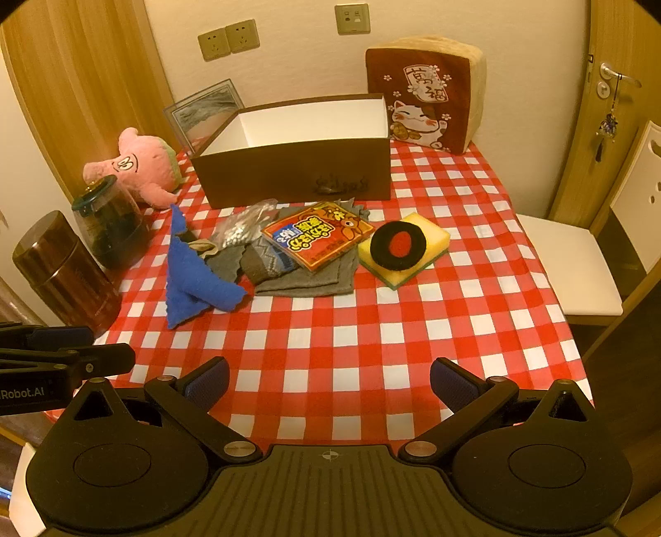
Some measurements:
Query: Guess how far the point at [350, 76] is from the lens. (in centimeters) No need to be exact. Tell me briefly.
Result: Roughly 70 centimeters.
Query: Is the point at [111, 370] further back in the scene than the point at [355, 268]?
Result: No
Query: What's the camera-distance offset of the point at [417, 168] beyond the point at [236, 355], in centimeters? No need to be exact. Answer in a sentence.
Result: I'd say 21 centimeters.
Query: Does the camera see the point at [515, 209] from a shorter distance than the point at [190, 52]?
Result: No
